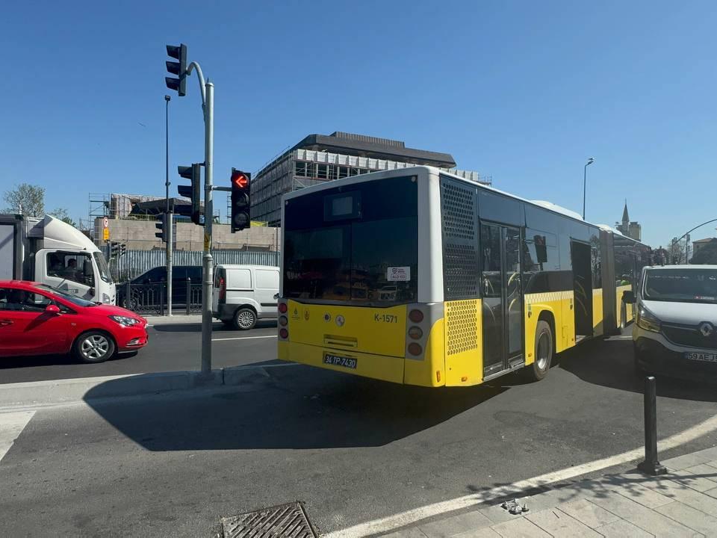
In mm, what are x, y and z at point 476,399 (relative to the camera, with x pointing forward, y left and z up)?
(7067, -1708, -1885)

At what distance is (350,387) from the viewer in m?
7.59

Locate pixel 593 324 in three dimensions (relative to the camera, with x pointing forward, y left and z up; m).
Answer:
(11.07, -5.28, -1.25)

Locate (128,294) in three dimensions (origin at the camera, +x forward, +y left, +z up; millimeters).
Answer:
(17641, 8454, -922)

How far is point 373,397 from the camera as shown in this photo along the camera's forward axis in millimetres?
7039

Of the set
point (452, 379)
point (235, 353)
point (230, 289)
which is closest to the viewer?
point (452, 379)

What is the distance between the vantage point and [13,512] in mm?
3642

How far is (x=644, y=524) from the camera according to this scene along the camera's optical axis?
11.4 feet

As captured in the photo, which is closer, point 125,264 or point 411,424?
point 411,424

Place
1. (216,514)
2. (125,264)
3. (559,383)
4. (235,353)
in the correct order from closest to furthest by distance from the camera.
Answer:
1. (216,514)
2. (559,383)
3. (235,353)
4. (125,264)

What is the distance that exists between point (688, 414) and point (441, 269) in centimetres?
397

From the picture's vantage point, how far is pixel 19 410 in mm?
6228

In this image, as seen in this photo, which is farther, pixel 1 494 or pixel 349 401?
pixel 349 401

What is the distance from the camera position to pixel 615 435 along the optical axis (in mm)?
5635

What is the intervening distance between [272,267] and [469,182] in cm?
1008

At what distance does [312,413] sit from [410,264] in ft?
7.73

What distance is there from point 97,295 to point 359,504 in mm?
12744

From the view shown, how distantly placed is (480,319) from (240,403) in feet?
11.2

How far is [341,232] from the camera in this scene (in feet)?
20.7

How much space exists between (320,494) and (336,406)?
99.2 inches

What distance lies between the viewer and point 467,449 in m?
5.13

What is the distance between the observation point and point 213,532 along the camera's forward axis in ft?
11.2

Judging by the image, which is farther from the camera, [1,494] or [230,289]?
[230,289]
